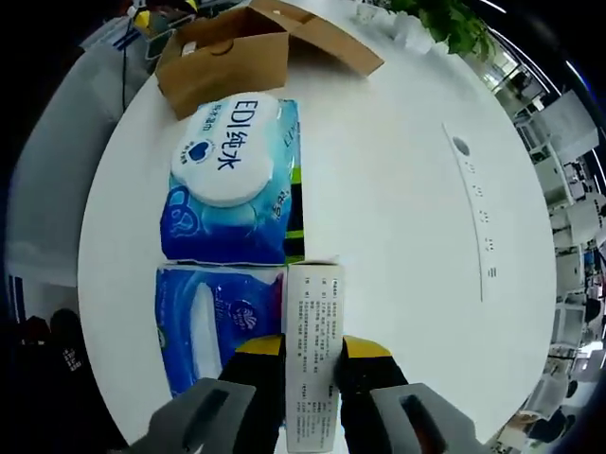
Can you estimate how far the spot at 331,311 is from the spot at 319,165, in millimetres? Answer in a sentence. In the real scene, the spot at 319,165 and the spot at 331,311 are separated by 152 mm, point to point.
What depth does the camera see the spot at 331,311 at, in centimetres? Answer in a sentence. The estimated depth of the spot at 331,311 from the camera is 9.0 cm.
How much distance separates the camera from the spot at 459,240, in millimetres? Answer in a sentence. In camera coordinates, the spot at 459,240 has a depth of 206 mm.
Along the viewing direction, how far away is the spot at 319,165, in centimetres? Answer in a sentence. The camera is separated from the spot at 319,165 by 19.3 cm.
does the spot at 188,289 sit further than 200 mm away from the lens nope
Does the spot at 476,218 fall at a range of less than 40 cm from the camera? yep
